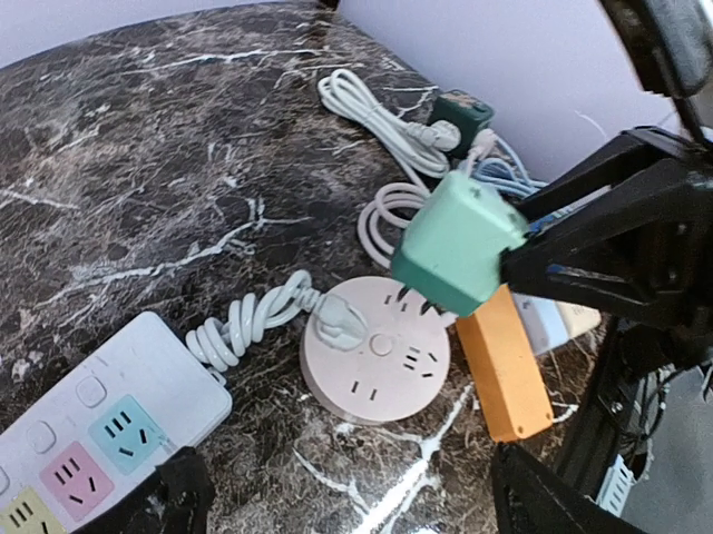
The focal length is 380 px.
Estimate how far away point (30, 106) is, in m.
0.272
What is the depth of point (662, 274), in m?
0.112
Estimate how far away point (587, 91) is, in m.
0.446
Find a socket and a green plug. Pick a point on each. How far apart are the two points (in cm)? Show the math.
Socket: pixel (75, 481), depth ~ 14.3 cm
Green plug: pixel (453, 241), depth ~ 13.0 cm
Gap in the image plane ~ 21.7 cm
Depth gap = 14.3 - 13.0 = 1.3 cm
Straight-line distance = sqrt(gap in the image plane**2 + depth gap**2) = sqrt(21.7**2 + 1.3**2) = 21.7 cm
